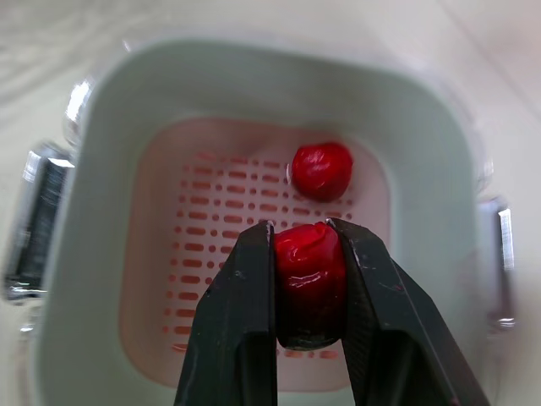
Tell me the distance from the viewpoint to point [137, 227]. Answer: 17.0 centimeters.
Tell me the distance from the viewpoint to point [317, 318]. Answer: 7.3 centimeters.
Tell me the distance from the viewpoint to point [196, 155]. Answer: 18.1 centimeters.
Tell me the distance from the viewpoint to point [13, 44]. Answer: 18.5 centimeters.
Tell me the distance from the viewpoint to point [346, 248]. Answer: 7.6 centimeters.
